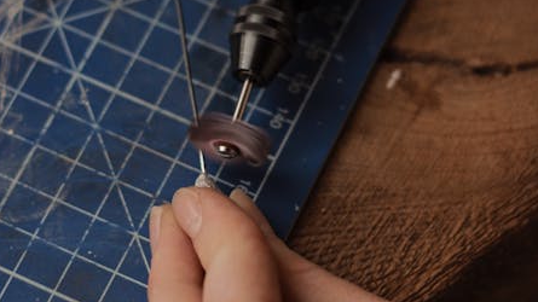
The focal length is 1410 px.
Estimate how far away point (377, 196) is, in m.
0.340
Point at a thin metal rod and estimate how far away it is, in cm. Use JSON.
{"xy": [180, 7], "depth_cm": 35.9}
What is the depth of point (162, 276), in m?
0.306
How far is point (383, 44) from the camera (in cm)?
35.5
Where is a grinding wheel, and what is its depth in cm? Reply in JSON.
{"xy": [230, 139], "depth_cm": 32.6}
